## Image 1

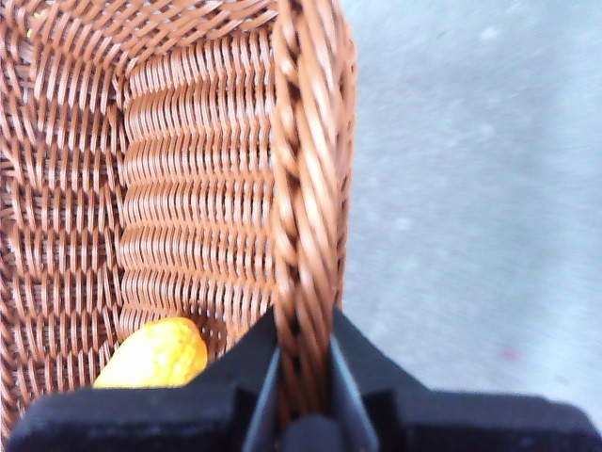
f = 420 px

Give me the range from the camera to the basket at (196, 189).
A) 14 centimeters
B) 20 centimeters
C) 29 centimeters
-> B)
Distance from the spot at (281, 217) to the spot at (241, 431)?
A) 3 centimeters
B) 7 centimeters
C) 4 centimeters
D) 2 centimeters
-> C)
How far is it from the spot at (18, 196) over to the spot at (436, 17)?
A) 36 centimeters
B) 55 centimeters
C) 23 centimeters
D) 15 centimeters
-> A)
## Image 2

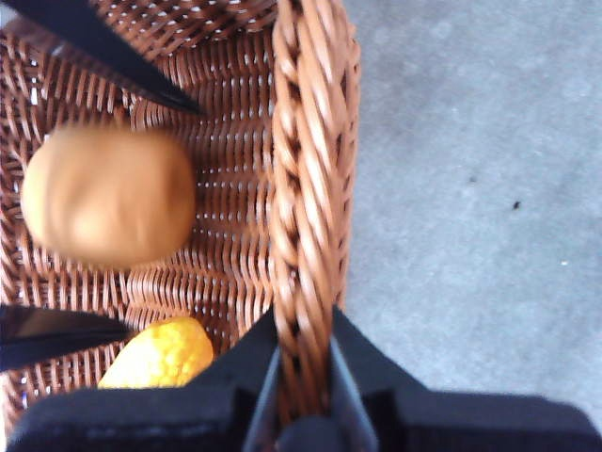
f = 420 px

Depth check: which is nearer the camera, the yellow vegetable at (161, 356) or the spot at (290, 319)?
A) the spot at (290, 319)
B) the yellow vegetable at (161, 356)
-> A)
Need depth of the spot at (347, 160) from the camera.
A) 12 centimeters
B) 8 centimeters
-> A)
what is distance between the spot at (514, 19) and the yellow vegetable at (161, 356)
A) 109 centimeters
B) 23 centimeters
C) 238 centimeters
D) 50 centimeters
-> B)
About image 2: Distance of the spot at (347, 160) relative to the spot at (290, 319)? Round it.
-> 5 centimeters.
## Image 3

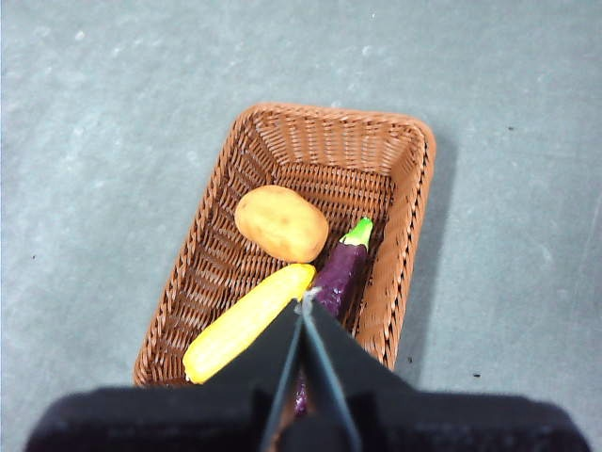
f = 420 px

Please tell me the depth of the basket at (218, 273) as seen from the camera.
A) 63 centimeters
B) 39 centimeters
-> B)
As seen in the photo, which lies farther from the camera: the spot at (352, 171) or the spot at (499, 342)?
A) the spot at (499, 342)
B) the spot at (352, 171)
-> B)
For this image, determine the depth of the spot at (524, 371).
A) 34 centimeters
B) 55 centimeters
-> A)
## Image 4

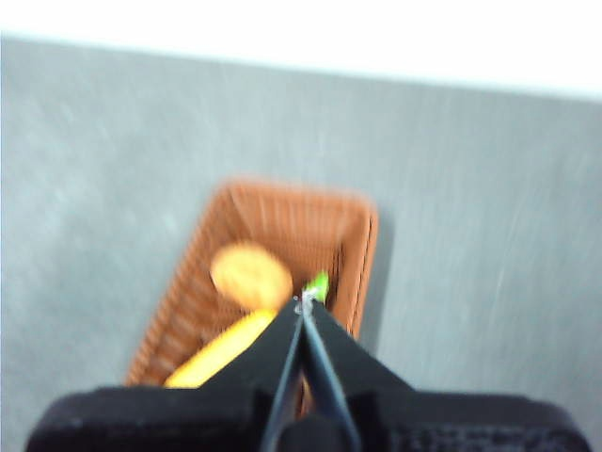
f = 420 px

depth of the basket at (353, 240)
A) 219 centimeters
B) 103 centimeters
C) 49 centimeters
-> C)
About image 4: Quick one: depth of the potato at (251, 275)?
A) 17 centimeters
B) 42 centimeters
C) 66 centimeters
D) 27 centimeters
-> B)
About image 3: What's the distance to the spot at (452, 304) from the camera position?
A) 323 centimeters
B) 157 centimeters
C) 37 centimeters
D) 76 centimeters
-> C)
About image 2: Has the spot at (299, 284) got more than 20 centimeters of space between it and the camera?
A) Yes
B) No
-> B)
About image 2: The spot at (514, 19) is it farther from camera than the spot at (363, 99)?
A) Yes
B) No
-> B)
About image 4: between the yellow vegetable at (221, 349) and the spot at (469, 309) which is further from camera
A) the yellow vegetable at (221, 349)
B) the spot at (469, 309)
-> B)
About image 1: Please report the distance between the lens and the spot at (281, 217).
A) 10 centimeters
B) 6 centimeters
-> A)
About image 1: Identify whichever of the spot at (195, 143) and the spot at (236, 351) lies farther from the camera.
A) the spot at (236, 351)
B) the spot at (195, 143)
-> B)
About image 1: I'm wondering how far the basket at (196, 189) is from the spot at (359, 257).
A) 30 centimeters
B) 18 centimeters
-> B)
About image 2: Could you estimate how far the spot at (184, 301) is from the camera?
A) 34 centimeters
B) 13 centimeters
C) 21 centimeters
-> C)
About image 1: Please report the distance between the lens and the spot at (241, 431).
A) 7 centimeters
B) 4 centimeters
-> A)
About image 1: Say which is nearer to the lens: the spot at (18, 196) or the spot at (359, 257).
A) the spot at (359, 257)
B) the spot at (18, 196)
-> B)
